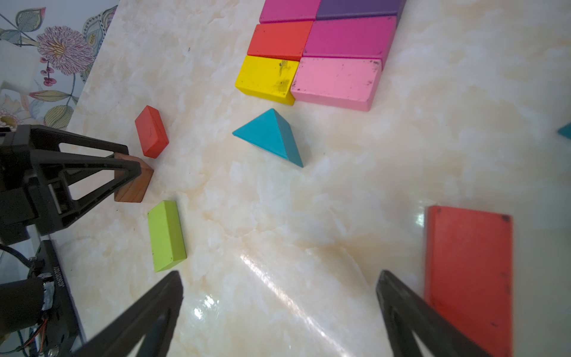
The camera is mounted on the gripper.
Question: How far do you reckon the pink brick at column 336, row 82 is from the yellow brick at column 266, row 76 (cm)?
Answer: It's about 6.3 cm.

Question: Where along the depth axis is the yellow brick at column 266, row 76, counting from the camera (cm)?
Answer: Its depth is about 17.4 cm.

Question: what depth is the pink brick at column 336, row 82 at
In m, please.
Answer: Close to 0.143 m.

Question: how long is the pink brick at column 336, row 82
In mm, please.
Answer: I'd put the pink brick at column 336, row 82 at 61 mm.

